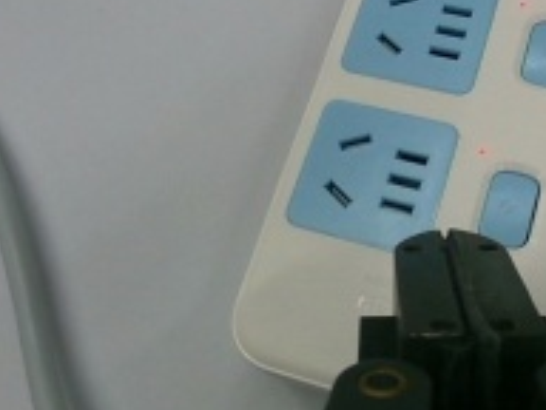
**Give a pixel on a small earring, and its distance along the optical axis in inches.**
This photo doesn't show any small earring.

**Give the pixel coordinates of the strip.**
(x=433, y=140)

